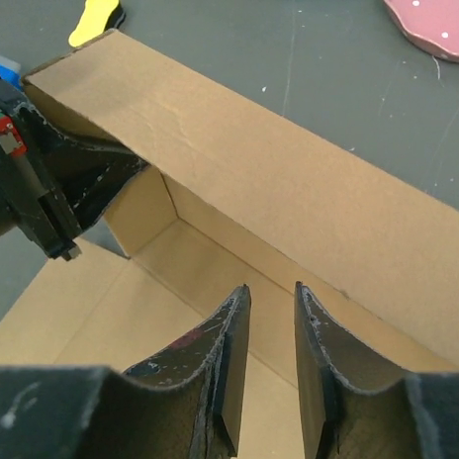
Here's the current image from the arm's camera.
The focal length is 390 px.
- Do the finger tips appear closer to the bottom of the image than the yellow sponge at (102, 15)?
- Yes.
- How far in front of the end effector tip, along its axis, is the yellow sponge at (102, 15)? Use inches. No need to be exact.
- About 15 in.
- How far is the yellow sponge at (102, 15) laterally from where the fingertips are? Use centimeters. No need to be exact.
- About 19 cm to the left.
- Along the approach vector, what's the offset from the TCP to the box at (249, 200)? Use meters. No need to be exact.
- 0.04 m forward.
